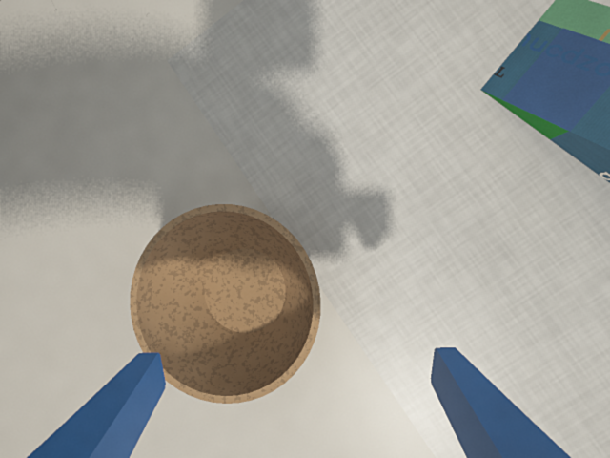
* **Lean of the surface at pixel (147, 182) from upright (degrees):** 90
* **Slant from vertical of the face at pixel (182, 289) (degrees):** 37
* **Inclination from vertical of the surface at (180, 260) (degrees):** 32
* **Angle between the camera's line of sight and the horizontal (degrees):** 83
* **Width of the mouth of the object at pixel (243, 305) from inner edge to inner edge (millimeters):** 76
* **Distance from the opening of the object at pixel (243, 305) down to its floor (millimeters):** 30
